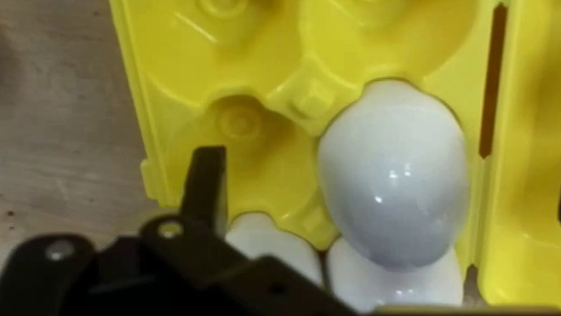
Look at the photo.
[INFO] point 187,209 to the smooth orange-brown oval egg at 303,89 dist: Can't see any smooth orange-brown oval egg
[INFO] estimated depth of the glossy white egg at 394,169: 0.17 m
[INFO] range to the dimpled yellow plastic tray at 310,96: 0.18 m
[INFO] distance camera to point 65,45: 0.20 m
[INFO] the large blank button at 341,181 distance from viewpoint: Can't see any large blank button
